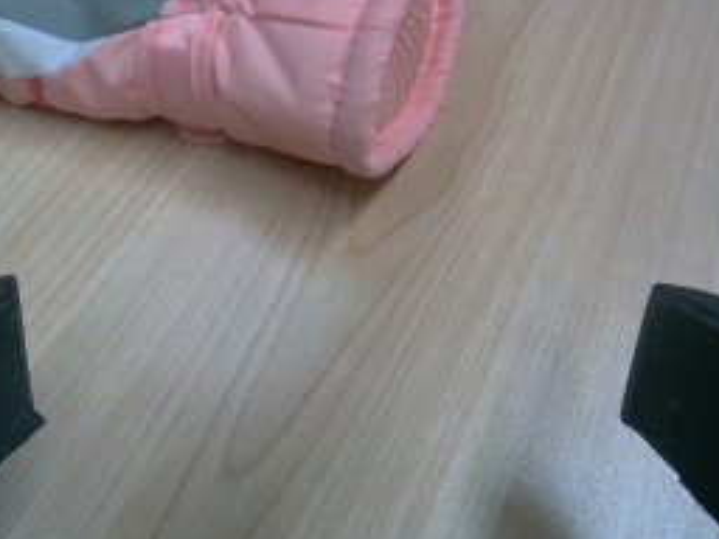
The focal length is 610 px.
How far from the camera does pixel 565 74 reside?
189 mm

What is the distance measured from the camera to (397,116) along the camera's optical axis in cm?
15.7

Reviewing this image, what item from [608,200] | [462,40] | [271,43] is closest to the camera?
[271,43]

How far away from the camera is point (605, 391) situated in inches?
5.05

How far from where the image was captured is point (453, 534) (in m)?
0.110

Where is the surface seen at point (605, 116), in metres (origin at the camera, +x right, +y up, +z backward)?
(0.066, 0.042, -0.178)

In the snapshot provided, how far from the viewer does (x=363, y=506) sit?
0.112 m

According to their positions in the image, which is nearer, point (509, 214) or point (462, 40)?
point (509, 214)

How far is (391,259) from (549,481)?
0.057 m

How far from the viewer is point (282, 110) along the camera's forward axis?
0.458 feet

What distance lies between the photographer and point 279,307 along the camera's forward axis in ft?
0.446

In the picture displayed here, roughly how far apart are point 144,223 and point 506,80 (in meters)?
0.112

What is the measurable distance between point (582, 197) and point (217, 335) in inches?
3.76

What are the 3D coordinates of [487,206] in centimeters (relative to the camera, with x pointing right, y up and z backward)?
(3.1, 1.5, -15.7)

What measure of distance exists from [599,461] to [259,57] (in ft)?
0.356

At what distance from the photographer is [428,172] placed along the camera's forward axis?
163 millimetres

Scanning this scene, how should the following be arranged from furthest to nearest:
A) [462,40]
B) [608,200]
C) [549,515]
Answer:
[462,40] → [608,200] → [549,515]

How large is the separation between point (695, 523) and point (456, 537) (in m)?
0.041

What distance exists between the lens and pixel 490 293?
0.141 metres

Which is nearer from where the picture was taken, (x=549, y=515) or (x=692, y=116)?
(x=549, y=515)

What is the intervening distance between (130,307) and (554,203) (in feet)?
0.345

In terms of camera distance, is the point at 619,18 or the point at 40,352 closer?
the point at 40,352

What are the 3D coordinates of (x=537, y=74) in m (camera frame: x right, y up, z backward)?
(0.051, 0.057, -0.189)
